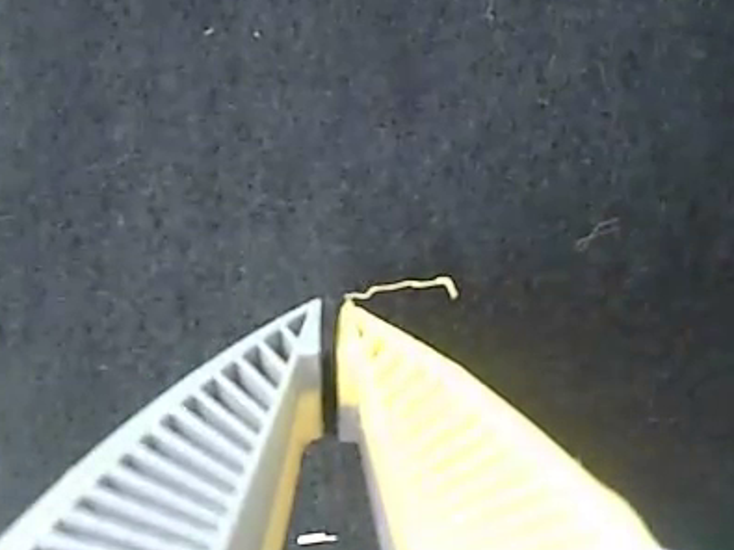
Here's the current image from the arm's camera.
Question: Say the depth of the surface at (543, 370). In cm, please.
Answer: 13 cm.

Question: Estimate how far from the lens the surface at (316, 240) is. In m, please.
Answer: 0.14 m.

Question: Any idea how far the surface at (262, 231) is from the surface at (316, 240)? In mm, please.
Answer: 9 mm.

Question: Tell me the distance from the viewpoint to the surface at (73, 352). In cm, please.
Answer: 14 cm.

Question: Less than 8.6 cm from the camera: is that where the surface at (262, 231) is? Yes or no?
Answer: No.

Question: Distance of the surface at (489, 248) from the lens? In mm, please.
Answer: 134 mm.

